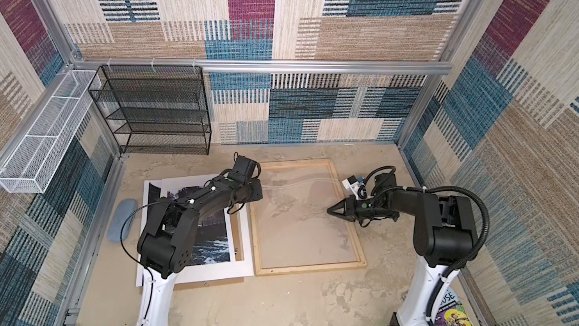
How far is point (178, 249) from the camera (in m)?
0.556
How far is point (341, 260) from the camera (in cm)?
92.2
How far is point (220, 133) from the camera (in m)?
1.231
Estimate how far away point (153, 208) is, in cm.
58.4
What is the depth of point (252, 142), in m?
1.268
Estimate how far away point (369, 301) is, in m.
0.843
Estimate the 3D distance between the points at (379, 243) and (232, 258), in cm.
47.6
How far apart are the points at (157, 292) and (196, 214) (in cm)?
18.0
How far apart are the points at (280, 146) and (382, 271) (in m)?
0.610
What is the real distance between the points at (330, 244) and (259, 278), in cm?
25.3
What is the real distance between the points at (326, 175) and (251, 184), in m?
0.347
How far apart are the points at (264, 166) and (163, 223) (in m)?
0.658
